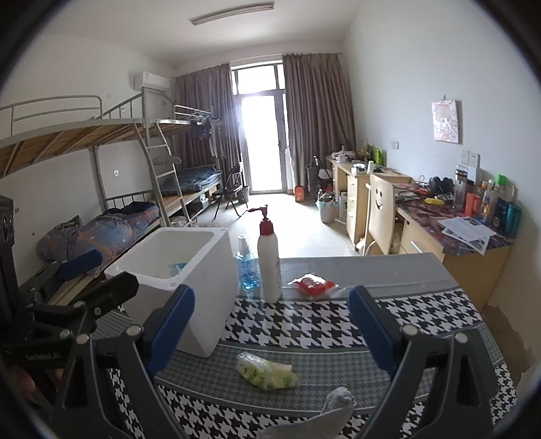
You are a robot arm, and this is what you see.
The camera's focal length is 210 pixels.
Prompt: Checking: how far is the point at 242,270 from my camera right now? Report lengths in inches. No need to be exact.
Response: ~16in

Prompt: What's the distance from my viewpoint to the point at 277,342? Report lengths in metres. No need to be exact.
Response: ~0.30m

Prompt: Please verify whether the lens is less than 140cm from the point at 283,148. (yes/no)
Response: no

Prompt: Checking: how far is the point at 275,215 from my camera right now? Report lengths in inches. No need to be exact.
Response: ~111in

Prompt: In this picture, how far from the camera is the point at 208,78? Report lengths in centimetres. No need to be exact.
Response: ~291cm

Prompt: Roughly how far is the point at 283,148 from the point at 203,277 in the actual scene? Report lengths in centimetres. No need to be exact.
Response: ~360cm

